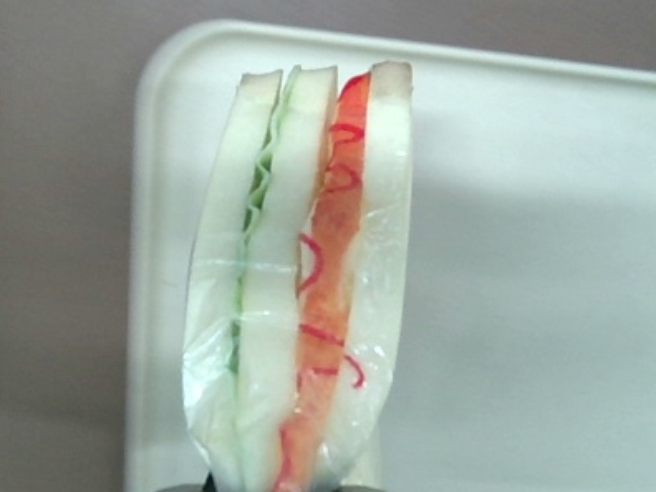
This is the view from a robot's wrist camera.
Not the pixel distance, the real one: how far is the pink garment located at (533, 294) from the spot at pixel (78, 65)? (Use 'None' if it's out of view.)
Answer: None
Which is nearer to the camera, would you say: the sandwich located at (303, 295) or the spot at pixel (600, 360)? (Use 'None' if it's out of view.)
Answer: the sandwich located at (303, 295)
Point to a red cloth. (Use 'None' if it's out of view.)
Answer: None
